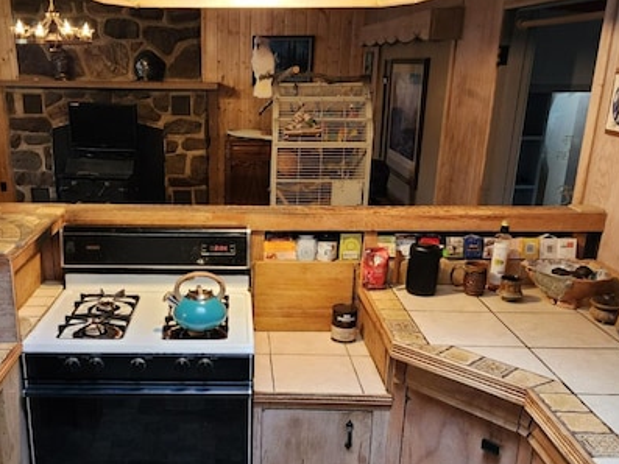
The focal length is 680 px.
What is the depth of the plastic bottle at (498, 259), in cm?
256.6
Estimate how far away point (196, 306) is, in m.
2.207
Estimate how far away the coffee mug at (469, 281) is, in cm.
253.7
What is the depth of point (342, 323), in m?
2.615
